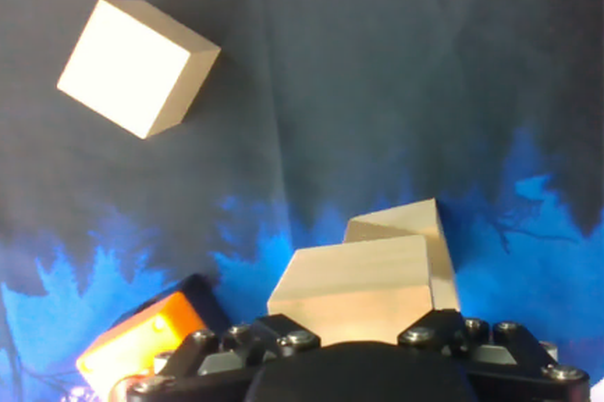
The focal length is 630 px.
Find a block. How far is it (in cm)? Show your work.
Pixel: (141, 60)
Edges: (107, 117), (166, 16)
Apparent size = √((166 - 107)² + (117 - 16)²) = 117 px
Physical size ≈ 7.4 cm
Depth = focal length · physical size / apparent size = 630 · 7.4 / 117 = 39.8 cm
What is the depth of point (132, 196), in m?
0.45
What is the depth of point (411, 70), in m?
0.41
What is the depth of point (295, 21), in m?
0.41
